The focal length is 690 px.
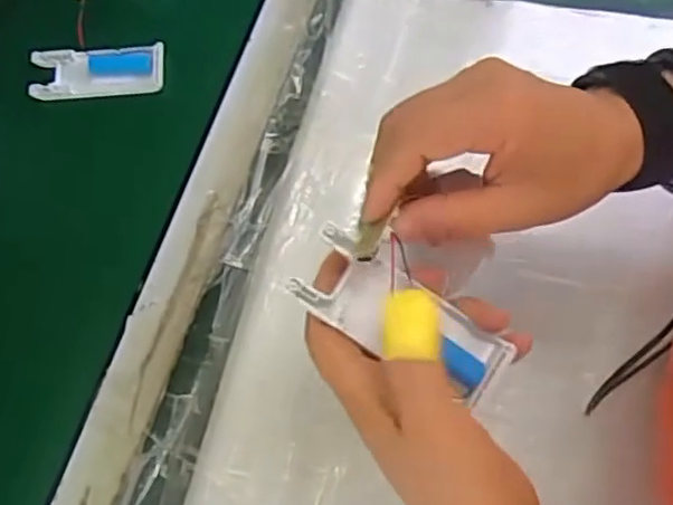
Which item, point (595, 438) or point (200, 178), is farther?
point (200, 178)

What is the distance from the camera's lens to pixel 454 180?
31.4cm

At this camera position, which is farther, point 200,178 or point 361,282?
point 200,178

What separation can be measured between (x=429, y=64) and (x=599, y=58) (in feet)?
0.435

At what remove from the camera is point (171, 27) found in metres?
0.702

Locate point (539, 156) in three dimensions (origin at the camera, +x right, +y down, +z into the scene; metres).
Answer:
(0.081, -0.038, 0.277)

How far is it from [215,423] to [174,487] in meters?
0.049

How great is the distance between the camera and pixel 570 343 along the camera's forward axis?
49.4 centimetres

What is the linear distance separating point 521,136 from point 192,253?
307 mm

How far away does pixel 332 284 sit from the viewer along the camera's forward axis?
318 millimetres

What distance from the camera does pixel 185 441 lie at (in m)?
0.477

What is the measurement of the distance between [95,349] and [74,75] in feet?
0.726

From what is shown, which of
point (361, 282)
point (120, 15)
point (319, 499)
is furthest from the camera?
point (120, 15)

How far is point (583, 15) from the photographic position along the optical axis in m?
0.532

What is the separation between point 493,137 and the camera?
10.72 inches

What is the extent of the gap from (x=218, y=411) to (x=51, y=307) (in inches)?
6.23

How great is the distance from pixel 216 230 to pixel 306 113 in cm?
11.5

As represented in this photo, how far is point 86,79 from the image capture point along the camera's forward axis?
554 mm

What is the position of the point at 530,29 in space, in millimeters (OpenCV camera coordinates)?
(152, -175, 543)

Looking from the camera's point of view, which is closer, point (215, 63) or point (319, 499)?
point (319, 499)

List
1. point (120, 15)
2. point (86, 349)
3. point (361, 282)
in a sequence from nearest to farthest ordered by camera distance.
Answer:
point (361, 282)
point (86, 349)
point (120, 15)

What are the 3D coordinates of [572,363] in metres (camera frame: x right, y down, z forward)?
(0.169, 0.079, 0.494)

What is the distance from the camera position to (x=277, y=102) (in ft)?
1.773
